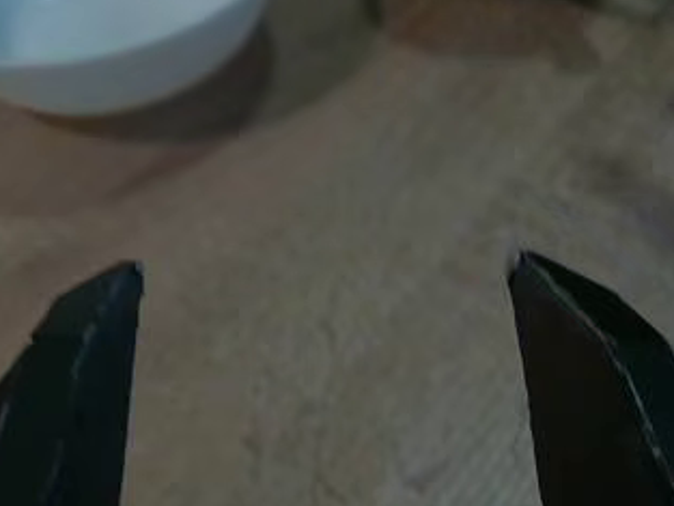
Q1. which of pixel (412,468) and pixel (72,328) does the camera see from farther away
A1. pixel (412,468)

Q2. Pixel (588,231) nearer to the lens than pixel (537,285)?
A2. No

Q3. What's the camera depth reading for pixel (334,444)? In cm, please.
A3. 22.7

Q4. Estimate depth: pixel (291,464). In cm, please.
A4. 22.4

